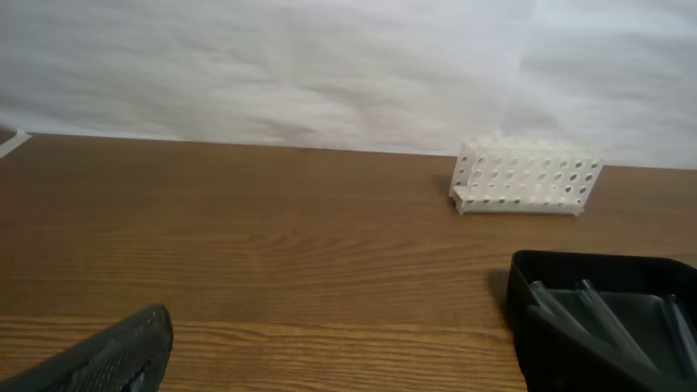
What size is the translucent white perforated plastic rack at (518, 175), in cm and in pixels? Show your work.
True size ≈ 18.5 cm
Edge pixels: (453, 175), (597, 178)
Apparent size = √((597 − 453)² + (178 − 175)²) = 144 px
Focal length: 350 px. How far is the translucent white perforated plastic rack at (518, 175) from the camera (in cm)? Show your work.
Depth = focal length × true size ÷ apparent size = 350 × 18.5 ÷ 144 = 45.0 cm
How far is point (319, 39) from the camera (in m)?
0.541
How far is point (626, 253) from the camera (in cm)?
42.3
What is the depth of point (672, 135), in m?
0.630
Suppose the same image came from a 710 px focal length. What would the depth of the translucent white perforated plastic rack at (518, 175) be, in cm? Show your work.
Depth = focal length × true size ÷ apparent size = 710 × 18.5 ÷ 144 = 91.2 cm
